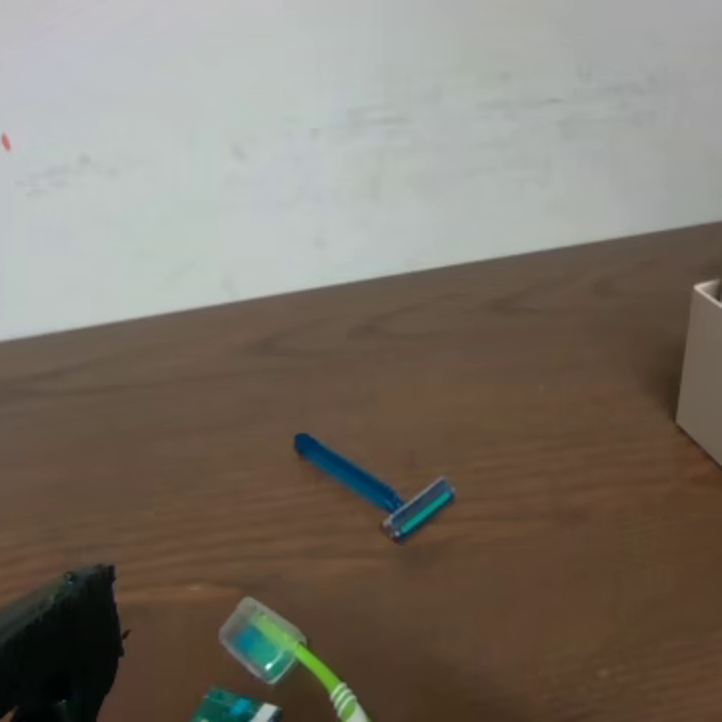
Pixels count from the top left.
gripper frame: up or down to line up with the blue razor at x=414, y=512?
down
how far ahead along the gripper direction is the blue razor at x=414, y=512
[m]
0.198 metres
